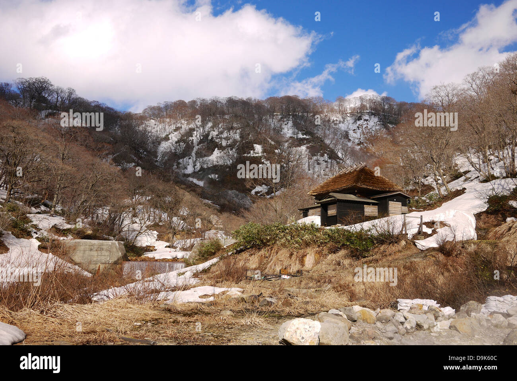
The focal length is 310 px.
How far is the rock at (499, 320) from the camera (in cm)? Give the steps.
Endpoints: (490, 321), (507, 321)
Actual span: about 31.8 cm
Apparent span = 507 - 490 = 17 px
Depth = focal length * actual span / apparent span = 310 * 31.8 / 17 = 579.9 cm
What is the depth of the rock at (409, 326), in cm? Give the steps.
Endpoints: (409, 317), (409, 332)
Actual span: about 30.1 cm
Apparent span = 332 - 317 = 15 px
Depth = focal length * actual span / apparent span = 310 * 30.1 / 15 = 622.1 cm
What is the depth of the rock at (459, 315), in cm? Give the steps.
Endpoints: (453, 316), (468, 316)
Actual span: about 31.7 cm
Apparent span = 468 - 453 = 15 px
Depth = focal length * actual span / apparent span = 310 * 31.7 / 15 = 655.1 cm
